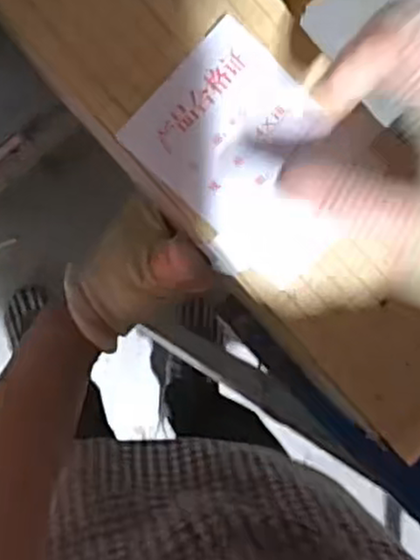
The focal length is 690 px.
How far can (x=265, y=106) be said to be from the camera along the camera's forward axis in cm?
31.4

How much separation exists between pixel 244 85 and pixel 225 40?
0.022 meters

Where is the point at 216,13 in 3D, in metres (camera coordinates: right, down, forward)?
(0.004, -0.122, 0.303)

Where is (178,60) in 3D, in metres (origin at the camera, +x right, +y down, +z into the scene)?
(-0.014, -0.100, 0.303)

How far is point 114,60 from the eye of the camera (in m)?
0.297

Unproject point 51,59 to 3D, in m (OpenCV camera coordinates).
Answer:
(-0.071, -0.099, 0.295)

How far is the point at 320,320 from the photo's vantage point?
0.337 metres

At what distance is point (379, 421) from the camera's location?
0.347m

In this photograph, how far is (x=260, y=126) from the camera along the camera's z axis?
0.316 meters

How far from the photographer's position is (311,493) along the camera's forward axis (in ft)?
2.373

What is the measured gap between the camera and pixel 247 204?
32.2 centimetres

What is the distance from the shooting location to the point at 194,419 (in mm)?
1342

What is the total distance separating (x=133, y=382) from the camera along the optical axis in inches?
52.75
